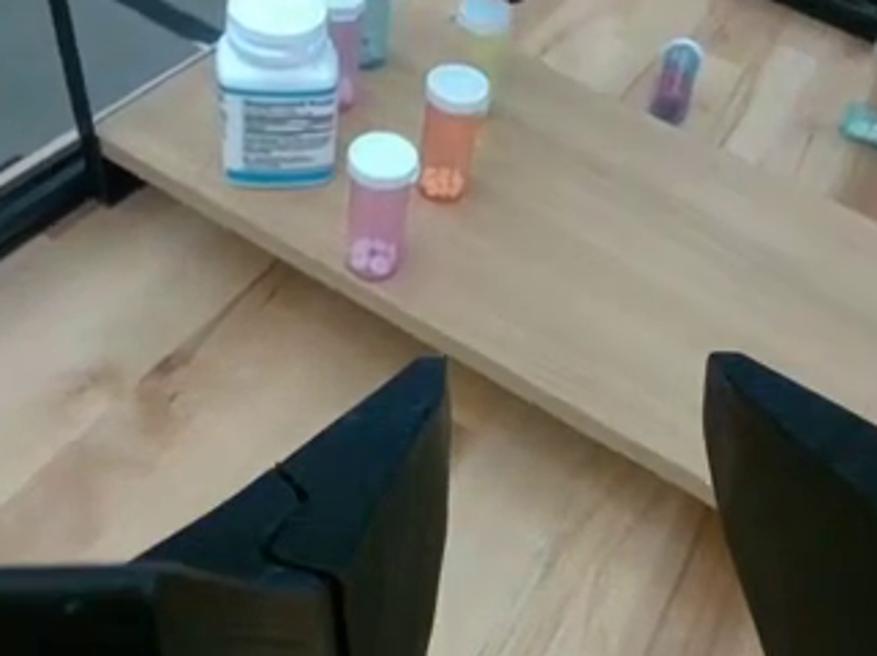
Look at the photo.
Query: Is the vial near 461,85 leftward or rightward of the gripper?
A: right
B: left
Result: B
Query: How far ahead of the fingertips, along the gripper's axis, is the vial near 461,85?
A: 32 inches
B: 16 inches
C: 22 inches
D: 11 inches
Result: D
